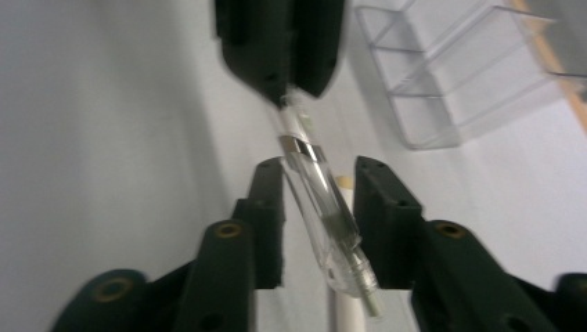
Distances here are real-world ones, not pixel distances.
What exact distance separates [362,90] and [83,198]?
17.0cm

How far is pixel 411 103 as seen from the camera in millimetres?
218

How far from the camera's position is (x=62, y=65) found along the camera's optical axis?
0.135 m

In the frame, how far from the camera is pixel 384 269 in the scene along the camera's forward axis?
0.256 ft

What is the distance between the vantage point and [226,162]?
0.150m

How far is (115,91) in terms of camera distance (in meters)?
0.141

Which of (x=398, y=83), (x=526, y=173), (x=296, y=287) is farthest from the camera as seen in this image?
(x=526, y=173)

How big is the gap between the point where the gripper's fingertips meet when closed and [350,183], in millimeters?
59

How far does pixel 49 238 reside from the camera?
0.113m

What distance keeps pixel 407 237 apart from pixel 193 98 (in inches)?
4.90

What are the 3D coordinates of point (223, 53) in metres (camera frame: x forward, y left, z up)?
(0.083, 0.019, 0.031)

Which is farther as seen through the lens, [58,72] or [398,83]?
[398,83]

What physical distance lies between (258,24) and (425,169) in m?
0.169

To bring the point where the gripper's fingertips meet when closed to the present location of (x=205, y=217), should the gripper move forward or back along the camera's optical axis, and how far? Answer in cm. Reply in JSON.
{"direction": "forward", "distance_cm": 2.5}

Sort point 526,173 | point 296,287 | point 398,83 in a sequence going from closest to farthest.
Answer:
point 296,287 → point 398,83 → point 526,173

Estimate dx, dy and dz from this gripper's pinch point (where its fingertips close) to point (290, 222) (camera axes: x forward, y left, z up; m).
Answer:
(0.040, 0.010, -0.022)

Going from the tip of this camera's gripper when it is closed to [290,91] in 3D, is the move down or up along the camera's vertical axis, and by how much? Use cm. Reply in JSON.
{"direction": "up", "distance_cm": 2.8}

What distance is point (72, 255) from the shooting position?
11.4 cm

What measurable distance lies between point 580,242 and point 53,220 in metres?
0.355

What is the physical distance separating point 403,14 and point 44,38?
249 mm

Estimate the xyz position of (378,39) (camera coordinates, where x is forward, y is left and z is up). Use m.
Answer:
(0.229, -0.065, 0.096)

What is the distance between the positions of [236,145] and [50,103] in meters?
0.081

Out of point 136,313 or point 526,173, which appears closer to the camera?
point 136,313

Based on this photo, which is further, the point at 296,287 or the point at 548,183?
the point at 548,183

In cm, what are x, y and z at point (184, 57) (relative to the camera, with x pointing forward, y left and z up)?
(16.1, 5.8, 5.8)

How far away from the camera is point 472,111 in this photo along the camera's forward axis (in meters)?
0.238

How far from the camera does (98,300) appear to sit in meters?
0.053
